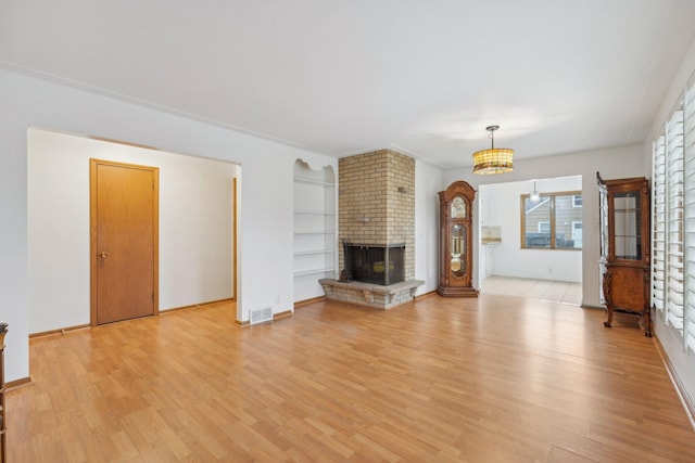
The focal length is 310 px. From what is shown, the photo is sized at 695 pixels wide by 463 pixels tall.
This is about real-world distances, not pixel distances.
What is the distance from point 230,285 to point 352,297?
224cm

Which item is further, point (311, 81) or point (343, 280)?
point (343, 280)

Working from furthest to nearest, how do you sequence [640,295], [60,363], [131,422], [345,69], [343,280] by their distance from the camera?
[343,280]
[640,295]
[60,363]
[345,69]
[131,422]

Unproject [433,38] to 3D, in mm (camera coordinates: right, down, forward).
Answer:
(584, -1308, 2121)

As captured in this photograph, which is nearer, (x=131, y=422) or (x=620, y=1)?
(x=620, y=1)

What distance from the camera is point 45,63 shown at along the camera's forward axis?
2.43 m

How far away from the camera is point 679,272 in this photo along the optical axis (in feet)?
8.32

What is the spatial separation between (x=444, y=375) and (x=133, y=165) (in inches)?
191

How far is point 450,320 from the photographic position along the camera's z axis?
4.46m

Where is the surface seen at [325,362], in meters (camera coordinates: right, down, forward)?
(-0.22, 1.27, 3.04)

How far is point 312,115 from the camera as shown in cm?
358

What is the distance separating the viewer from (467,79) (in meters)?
2.69

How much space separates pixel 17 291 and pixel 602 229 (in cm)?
665

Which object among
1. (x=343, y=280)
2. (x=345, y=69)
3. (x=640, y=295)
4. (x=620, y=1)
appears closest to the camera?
(x=620, y=1)

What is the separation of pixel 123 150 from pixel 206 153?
1.60 meters

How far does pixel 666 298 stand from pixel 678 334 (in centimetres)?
48

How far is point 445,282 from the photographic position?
6.17 meters

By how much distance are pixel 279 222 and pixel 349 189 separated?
1546 mm

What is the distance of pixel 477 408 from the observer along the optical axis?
2.25 m

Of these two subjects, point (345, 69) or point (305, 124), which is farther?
point (305, 124)

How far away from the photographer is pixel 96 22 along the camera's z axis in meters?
1.96

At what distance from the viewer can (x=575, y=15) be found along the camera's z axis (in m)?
1.89

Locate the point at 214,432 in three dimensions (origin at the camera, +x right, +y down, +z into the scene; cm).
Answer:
(-85, 129, 201)
